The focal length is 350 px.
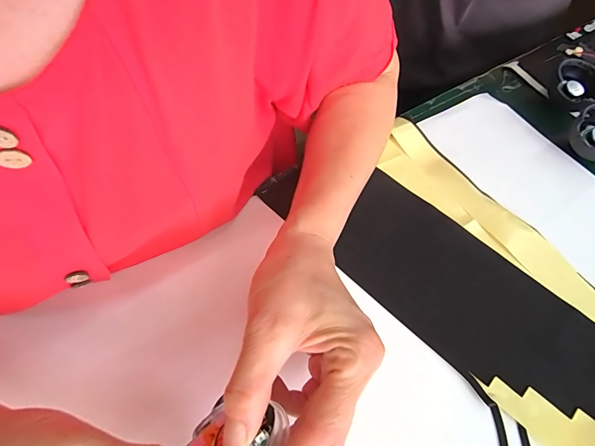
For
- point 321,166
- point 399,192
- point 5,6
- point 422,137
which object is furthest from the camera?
point 422,137

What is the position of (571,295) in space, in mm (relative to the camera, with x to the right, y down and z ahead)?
(227, 60, 266)

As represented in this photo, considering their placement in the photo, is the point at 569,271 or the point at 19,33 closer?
the point at 19,33

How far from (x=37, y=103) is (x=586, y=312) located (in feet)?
1.241

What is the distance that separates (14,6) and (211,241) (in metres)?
0.193

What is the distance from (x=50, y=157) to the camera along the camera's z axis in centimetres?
18.1

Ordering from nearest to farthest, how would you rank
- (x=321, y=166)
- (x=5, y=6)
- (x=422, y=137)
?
(x=5, y=6), (x=321, y=166), (x=422, y=137)

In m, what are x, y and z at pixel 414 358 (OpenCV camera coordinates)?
(0.088, 0.101, 0.252)

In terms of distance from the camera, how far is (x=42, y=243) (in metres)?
0.206

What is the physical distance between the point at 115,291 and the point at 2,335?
7.2 cm

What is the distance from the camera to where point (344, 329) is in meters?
0.178

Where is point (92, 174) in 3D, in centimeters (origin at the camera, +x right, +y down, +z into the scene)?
(-10.3, -2.4, 19.1)

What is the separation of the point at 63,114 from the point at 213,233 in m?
0.158

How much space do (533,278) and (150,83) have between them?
31.1 centimetres

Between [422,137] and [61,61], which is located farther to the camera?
[422,137]

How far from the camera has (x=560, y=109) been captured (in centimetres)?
38.4

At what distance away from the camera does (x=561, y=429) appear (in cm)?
21.1

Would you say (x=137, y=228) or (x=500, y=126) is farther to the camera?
(x=500, y=126)

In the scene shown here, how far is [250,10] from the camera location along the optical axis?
0.645 feet

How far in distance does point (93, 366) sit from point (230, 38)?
8.88 inches

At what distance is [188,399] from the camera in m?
0.244

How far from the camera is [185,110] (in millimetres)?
194

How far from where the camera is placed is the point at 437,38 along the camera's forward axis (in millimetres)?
608
